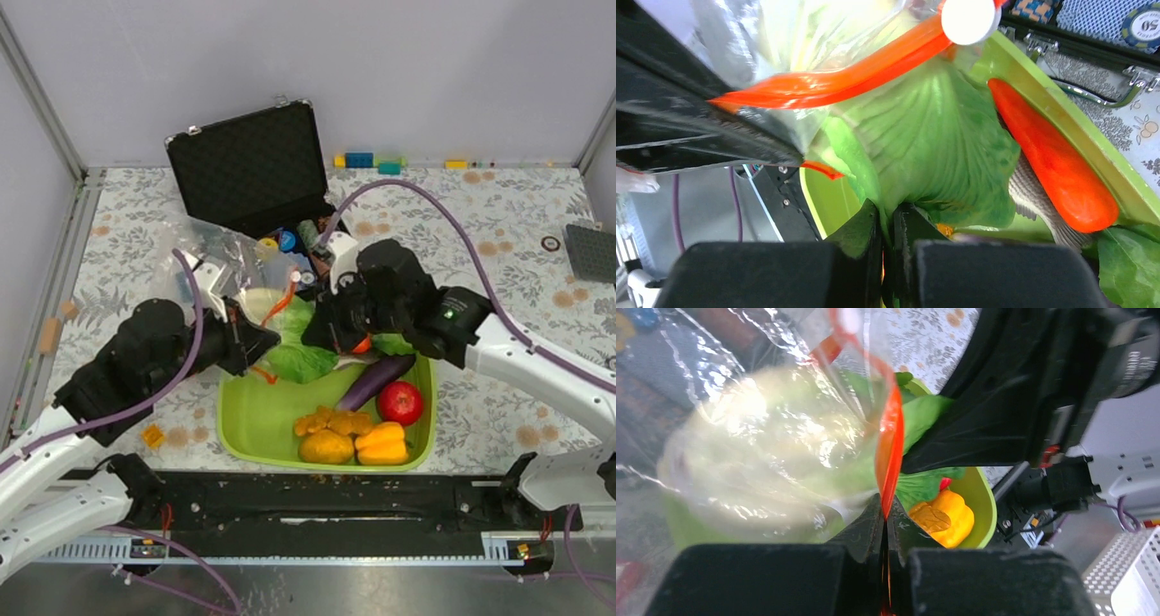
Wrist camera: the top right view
Let me know the depth of the lettuce seen at (x=936, y=148). Give it in inches. about 4.6 inches
The carrot seen at (x=1055, y=166) less wide than 2 inches? yes
For the log: distance between the lettuce seen at (x=936, y=148) and the fish seen at (x=1027, y=192)? Give it in inches. about 8.1 inches
How long is the carrot seen at (x=1055, y=166), as best you can tell? Give it in inches. about 7.0 inches
